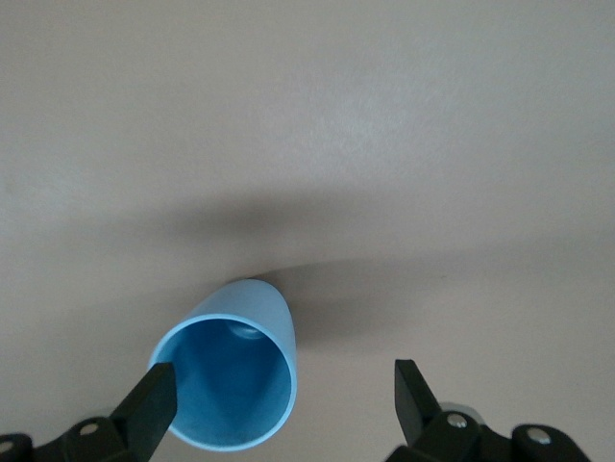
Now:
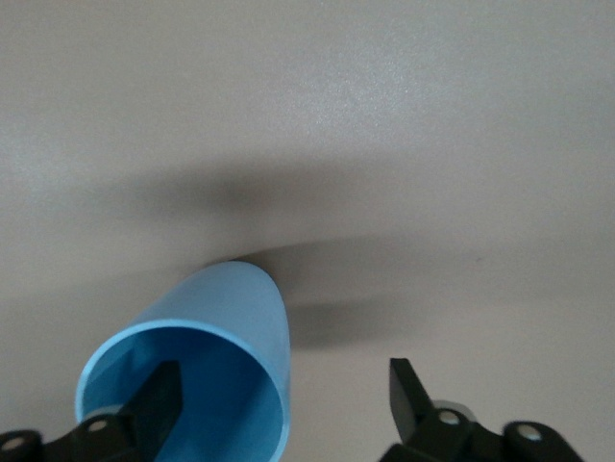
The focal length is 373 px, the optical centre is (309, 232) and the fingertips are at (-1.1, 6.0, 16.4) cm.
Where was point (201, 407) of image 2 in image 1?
[229, 389]
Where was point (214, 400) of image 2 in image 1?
[239, 384]
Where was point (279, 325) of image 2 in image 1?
[288, 325]
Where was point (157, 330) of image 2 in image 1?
[199, 323]
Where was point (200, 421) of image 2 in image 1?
[226, 400]
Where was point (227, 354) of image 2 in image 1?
[249, 344]
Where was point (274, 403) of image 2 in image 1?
[286, 382]
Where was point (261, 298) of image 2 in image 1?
[276, 306]
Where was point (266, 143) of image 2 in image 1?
[276, 182]
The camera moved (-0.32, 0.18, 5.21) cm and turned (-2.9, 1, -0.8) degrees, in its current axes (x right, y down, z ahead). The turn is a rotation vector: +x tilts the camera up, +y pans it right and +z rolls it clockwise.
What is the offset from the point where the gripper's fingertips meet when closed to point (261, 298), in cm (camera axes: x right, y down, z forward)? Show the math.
Same point in image 1: (276, 306)
Lens distortion: small
Corrected for the turn = (276, 306) rotated by (2.9, -1, 0.8) degrees = (269, 286)
Disparity in y = 286 - 298 = -12 px
Pixels from centre = 286 - 232 = 54 px
Depth = (focal length * move down - pixels from centre * move ahead) / disparity = (373 * 0.18 - 54 * 5.21) / (-12) = (67.14 - 281.34) / (-12) = -214.2 / (-12) = 17.8 cm
Right of the camera = (x - centre x) * depth / focal length = (261 - 309) * 17.8 / 373 = -2.3 cm
Down from the camera = (y - centre y) * depth / focal length = (298 - 232) * 17.8 / 373 = 3.1 cm
From the fingertips = (right, down, depth) - fingertips = (-2.3, 3.1, 17.8) - (-1.1, 6.0, 16.4) = (-1.2, -2.9, 1.4) cm
Between the fingers? no
